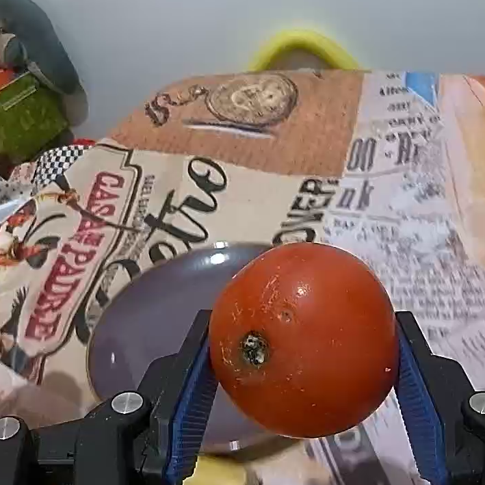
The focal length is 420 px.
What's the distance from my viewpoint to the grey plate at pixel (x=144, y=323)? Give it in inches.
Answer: 12.1 in
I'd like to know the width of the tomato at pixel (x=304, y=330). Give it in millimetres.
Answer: 45 mm
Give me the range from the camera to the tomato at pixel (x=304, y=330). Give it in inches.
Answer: 3.5 in
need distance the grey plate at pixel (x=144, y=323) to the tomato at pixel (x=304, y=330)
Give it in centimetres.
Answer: 25.7 cm
